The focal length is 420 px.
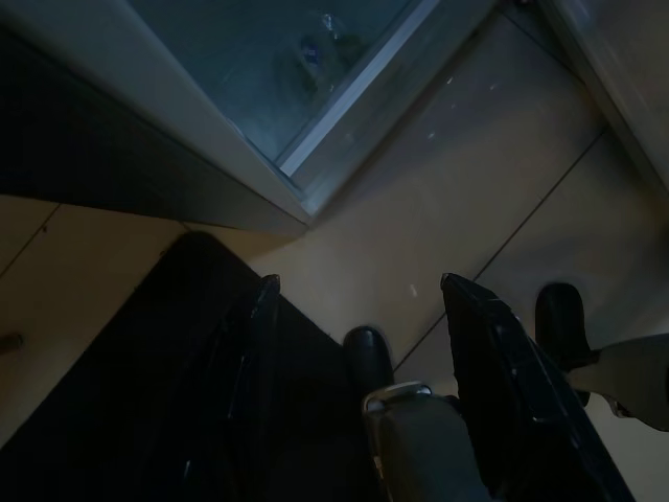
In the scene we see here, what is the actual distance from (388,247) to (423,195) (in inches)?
3.86

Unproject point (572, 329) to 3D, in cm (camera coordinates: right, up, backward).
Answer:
(35.1, -11.7, -61.1)

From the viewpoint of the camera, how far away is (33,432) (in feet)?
2.188

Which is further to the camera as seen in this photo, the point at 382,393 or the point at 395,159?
the point at 395,159

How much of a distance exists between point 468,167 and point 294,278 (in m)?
0.322

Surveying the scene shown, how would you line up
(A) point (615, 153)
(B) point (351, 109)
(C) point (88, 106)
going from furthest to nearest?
1. (A) point (615, 153)
2. (B) point (351, 109)
3. (C) point (88, 106)

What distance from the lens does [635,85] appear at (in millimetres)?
539

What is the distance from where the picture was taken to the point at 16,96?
96mm

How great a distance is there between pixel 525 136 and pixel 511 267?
203mm

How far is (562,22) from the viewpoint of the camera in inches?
22.12

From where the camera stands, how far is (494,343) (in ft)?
0.262

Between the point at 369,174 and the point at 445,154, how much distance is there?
0.122m

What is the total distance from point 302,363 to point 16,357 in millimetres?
466

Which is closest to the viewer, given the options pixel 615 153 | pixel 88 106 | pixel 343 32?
pixel 88 106

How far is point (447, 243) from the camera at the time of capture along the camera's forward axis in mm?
651

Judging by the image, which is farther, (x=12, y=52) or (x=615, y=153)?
(x=615, y=153)

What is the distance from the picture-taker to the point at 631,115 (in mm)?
558

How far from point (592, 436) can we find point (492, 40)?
2.267 ft

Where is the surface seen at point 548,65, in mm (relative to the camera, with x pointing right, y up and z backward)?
(324, 282, -628)

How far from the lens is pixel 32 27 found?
0.290 feet

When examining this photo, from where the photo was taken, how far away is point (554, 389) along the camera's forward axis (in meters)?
0.071

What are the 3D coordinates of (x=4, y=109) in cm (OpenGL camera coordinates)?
(-7.8, 3.3, -9.7)

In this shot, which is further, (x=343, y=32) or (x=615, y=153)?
(x=615, y=153)
